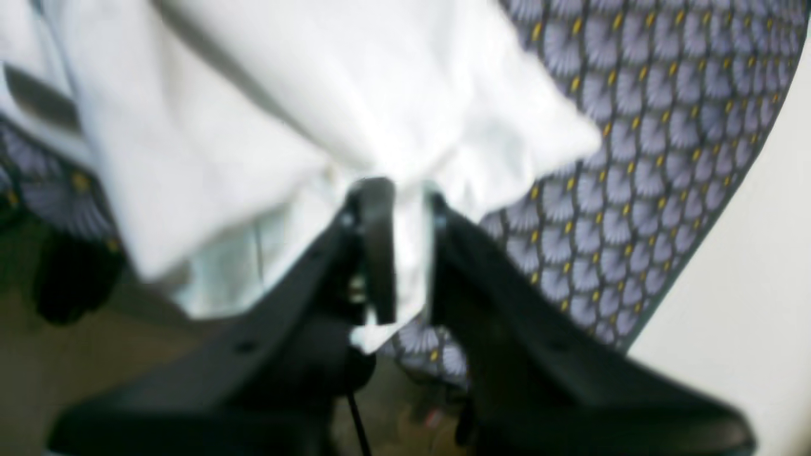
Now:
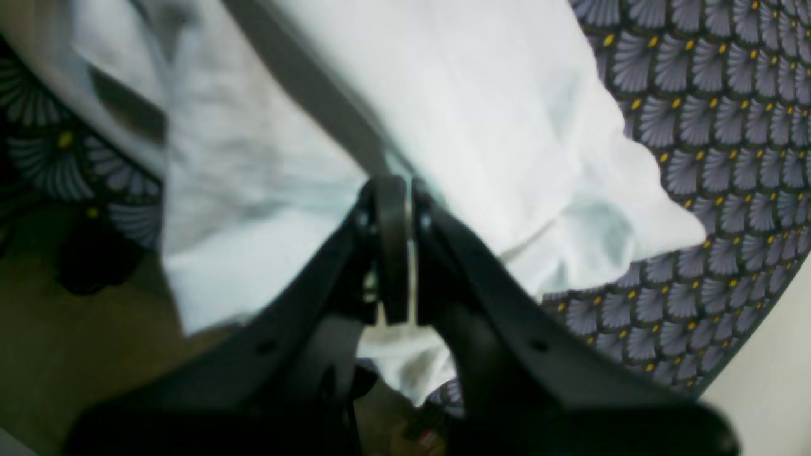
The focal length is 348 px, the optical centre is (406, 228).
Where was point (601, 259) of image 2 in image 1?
[504, 177]
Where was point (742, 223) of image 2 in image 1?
[663, 140]
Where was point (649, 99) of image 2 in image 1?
[548, 24]
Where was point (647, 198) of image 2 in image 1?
[538, 108]
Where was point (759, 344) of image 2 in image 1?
[704, 262]
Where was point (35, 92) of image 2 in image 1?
out of view
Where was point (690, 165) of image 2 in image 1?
[601, 90]
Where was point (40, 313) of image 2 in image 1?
[21, 351]
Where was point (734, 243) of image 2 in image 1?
[658, 162]
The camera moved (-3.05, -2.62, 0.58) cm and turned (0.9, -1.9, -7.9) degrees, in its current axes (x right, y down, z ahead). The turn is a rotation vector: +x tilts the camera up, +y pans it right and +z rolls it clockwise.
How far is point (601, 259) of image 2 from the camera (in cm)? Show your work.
Match in image 1: (504, 177)
Lens distortion: small
With the camera's turn undone = (504, 177) rotated by (-0.9, 1.9, 7.9) degrees = (522, 197)
Disparity in x = 522 - 601 = -79 px
Pixels from centre = 522 - 406 = 116 px
Depth = (focal length × move right - pixels from centre × move ahead) / disparity = (348 × (-3.05) - 116 × 0.58) / (-79) = (-1061.4 - 67.28) / (-79) = -1128.68 / (-79) = 14.3 cm
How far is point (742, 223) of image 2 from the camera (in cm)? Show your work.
Match in image 1: (663, 140)
Lens distortion: small
With the camera's turn undone = (663, 140) rotated by (-0.9, 1.9, 7.9) degrees = (690, 181)
Disparity in x = 690 - 742 = -52 px
Pixels from centre = 690 - 406 = 284 px
Depth = (focal length × move right - pixels from centre × move ahead) / disparity = (348 × (-3.05) - 284 × 0.58) / (-52) = (-1061.4 - 164.72) / (-52) = -1226.12 / (-52) = 23.6 cm
